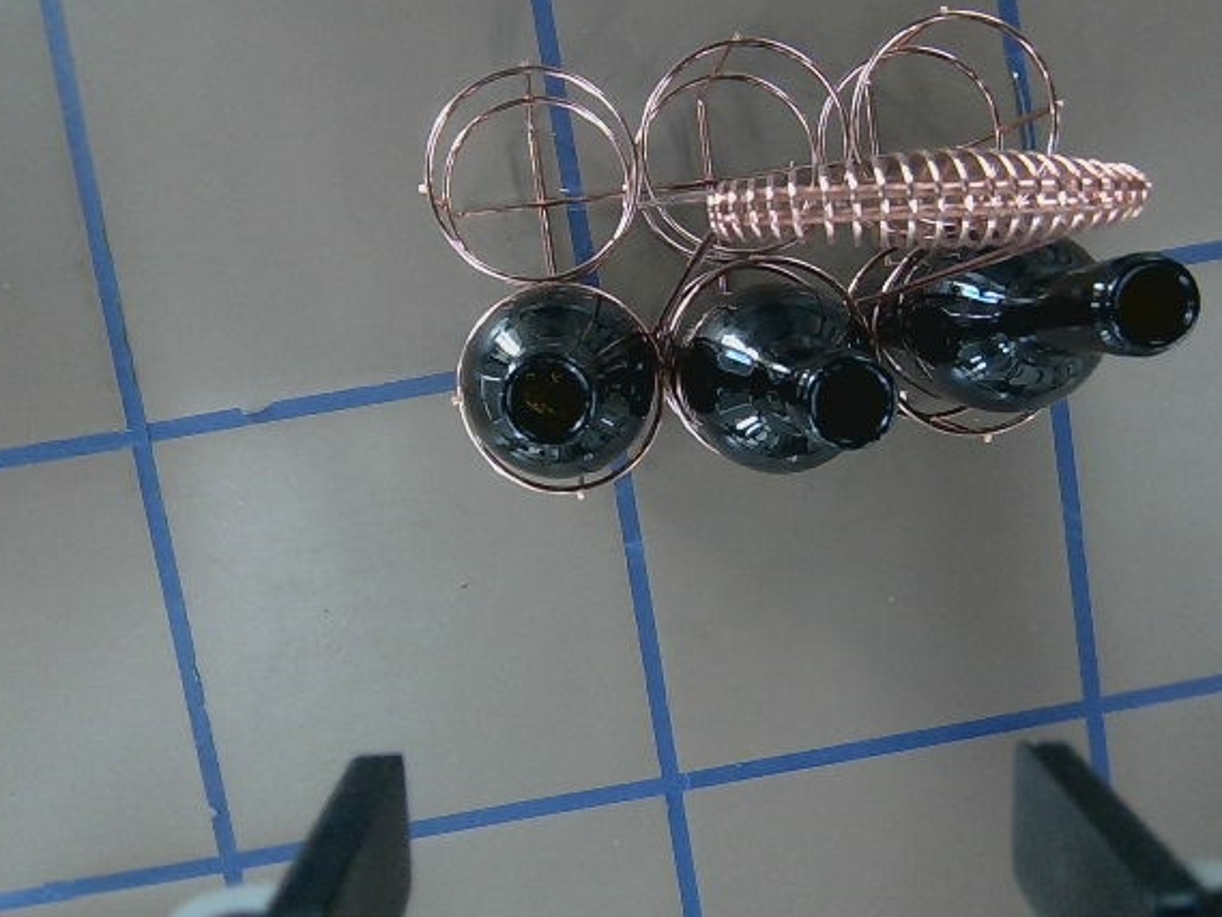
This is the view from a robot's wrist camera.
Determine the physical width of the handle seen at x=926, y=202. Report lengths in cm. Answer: Just about 1.9 cm.
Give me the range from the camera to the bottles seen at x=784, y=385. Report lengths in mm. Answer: About 312 mm from the camera.
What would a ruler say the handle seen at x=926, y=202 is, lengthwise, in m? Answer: 0.094 m end to end.
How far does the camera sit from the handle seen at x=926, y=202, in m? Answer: Around 0.198 m.
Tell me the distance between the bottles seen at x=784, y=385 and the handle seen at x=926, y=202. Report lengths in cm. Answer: Just about 12.0 cm.
